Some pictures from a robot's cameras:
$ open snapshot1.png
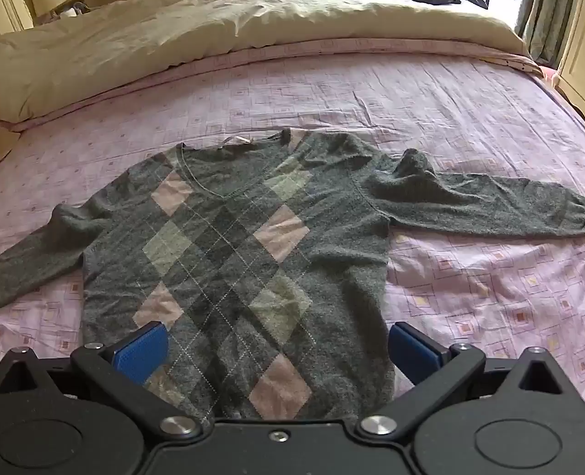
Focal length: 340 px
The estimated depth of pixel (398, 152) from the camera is 50.1 centimetres.
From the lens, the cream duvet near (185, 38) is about 66.2 centimetres away.
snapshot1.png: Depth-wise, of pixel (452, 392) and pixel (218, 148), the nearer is pixel (452, 392).
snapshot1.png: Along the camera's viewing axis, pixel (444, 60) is 69.6 centimetres out.
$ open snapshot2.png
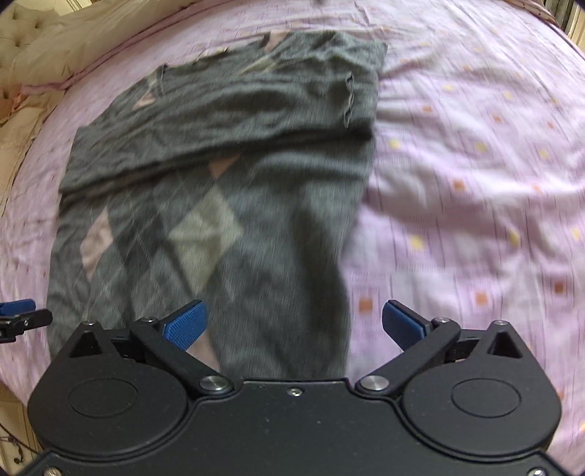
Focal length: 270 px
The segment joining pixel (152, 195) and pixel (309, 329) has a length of 18.9 centimetres.
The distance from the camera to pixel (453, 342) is 7.5 centimetres.
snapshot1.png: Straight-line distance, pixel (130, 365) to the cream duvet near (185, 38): 77.9 centimetres.
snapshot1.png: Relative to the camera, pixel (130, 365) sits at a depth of 9.6 centimetres.
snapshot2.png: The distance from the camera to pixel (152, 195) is 23.3 centimetres.
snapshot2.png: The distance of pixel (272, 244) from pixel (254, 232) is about 1.7 centimetres.
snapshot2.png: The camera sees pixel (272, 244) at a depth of 18.7 centimetres.
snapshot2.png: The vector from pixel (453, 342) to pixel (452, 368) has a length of 2.2 centimetres.
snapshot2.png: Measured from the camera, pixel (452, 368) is 5.6 centimetres away.
